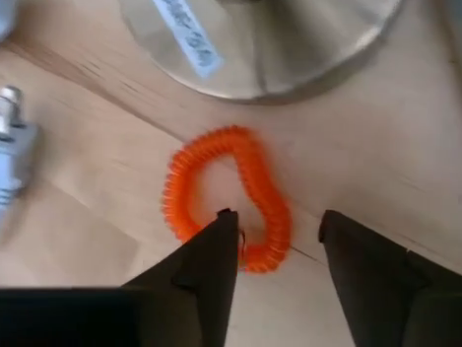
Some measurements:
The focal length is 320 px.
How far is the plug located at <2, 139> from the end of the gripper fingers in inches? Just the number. 4.6
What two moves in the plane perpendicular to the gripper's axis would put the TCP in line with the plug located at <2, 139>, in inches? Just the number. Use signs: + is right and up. -4.4, 1.0
